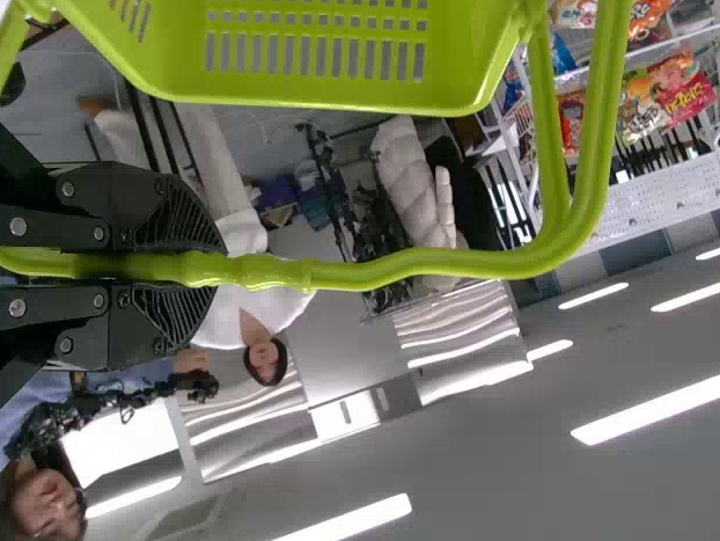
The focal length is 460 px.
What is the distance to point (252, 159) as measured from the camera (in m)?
3.623

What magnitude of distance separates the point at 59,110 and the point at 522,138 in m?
2.170

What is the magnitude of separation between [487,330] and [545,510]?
5.456 feet

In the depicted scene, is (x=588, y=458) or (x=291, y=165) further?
(x=291, y=165)

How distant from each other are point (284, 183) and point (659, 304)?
4802mm

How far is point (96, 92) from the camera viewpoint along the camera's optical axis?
2168mm

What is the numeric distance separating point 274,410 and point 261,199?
186.9 cm

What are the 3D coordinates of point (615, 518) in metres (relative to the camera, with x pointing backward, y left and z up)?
(-2.139, -1.202, -1.168)

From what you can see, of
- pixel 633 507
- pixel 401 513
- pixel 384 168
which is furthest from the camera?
pixel 384 168

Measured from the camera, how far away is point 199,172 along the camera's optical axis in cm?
228.0

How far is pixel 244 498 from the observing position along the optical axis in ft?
12.587

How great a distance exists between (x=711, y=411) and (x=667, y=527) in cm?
112.9

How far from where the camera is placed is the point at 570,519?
224.2 centimetres

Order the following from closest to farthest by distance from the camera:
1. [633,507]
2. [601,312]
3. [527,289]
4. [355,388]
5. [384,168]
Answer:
[633,507]
[384,168]
[355,388]
[601,312]
[527,289]

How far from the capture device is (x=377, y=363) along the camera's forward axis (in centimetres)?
388.0

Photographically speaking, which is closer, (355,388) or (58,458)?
(58,458)

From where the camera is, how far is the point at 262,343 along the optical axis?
2.231 m

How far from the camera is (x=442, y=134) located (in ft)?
12.595

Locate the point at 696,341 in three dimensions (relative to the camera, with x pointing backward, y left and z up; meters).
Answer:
(-4.087, -3.033, -0.638)

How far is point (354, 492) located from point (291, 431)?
81.3 centimetres

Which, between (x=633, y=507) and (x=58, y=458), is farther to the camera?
(x=633, y=507)

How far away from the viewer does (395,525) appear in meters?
2.693

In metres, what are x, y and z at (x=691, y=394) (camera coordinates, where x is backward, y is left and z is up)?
(-2.987, -2.184, -0.817)
